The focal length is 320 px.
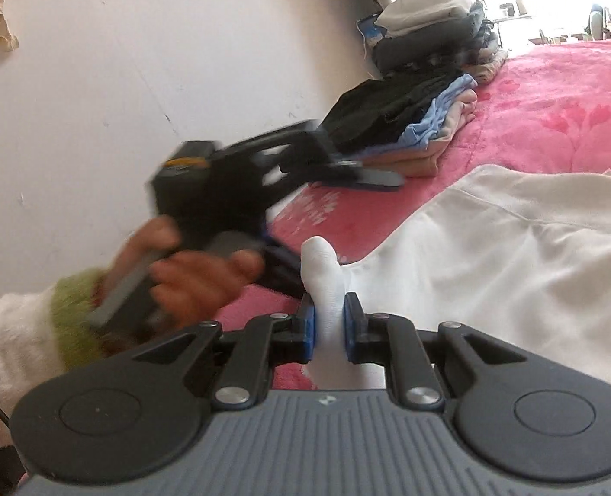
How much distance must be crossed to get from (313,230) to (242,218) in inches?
8.78

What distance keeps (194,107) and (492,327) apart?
1.154 metres

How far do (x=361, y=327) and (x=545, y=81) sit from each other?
0.674m

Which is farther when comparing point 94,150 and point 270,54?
point 270,54

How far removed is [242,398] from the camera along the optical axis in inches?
2.30

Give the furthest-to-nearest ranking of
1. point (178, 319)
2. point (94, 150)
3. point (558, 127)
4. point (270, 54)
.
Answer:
point (270, 54) > point (94, 150) > point (558, 127) > point (178, 319)

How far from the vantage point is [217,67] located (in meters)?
1.079

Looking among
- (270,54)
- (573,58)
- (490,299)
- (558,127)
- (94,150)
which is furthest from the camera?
(270,54)

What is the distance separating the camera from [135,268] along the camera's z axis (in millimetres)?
188

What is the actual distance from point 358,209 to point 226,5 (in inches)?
47.30

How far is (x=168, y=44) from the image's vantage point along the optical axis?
937 millimetres

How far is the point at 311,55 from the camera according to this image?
4.382 feet

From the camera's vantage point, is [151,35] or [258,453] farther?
[151,35]

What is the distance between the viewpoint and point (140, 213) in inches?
38.32

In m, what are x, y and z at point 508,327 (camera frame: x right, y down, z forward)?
(0.145, 0.060, 0.196)

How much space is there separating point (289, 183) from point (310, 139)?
3.9 cm

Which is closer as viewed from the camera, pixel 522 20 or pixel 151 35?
pixel 151 35

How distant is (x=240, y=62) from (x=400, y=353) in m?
1.345

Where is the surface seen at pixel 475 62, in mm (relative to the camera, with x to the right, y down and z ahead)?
(351, -384, 526)

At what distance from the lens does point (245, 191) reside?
0.765 ft

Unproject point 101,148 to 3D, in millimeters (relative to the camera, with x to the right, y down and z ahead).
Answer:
(-665, -307, 856)

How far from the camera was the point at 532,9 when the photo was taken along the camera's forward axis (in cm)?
128.9

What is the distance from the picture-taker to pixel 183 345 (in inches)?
3.10
